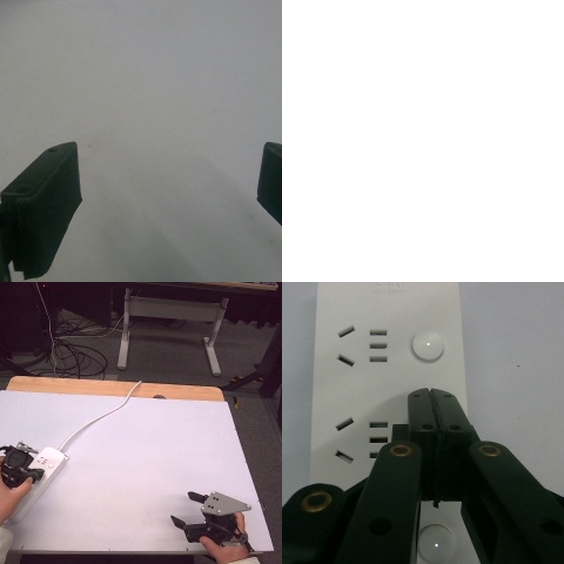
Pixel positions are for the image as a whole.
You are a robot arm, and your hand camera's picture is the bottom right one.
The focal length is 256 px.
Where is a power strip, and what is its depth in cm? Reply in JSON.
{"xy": [389, 370], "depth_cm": 11.3}
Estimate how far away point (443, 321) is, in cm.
11.8
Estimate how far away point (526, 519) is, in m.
0.052
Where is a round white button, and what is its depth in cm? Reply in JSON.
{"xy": [428, 345], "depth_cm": 11.4}
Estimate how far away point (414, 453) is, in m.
0.073
